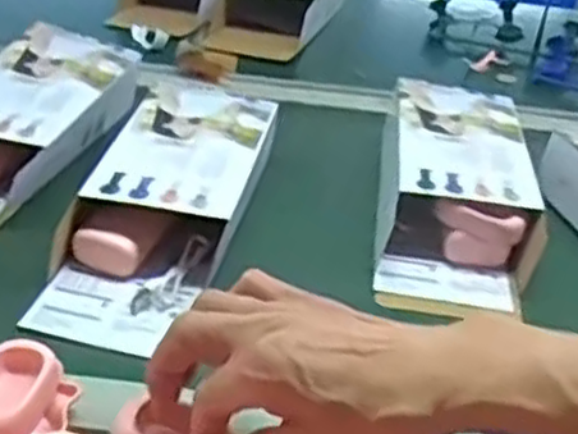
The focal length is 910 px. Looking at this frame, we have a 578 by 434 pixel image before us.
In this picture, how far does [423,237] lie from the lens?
649 millimetres

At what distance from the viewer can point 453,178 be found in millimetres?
626

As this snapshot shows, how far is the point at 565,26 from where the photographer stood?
1.038 meters

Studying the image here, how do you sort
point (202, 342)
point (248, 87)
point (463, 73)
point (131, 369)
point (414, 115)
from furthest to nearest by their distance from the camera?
point (463, 73), point (248, 87), point (414, 115), point (131, 369), point (202, 342)

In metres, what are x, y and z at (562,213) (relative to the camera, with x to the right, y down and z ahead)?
(0.206, -0.003, 0.699)

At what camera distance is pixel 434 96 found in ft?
2.406

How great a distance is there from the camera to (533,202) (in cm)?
60.9

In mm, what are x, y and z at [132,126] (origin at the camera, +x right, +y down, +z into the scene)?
(-109, -63, 632)

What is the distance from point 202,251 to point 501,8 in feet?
1.956

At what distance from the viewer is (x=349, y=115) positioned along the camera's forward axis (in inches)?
32.41

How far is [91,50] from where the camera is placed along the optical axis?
2.421 ft

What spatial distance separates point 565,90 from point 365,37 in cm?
20.7

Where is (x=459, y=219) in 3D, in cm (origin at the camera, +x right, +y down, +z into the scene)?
(11.3, 0.2, 61.2)

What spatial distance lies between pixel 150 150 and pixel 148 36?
311 millimetres

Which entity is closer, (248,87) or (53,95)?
(53,95)

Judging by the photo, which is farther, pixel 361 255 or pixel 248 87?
pixel 248 87

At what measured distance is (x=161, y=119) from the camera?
64.8 centimetres

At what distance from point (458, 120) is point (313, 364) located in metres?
0.376

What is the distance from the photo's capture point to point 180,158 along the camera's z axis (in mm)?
598

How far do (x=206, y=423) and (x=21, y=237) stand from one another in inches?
10.79

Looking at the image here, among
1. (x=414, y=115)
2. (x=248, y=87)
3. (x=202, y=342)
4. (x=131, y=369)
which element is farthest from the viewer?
(x=248, y=87)

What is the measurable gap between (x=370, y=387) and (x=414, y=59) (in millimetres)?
652

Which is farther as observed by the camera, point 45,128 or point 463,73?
point 463,73
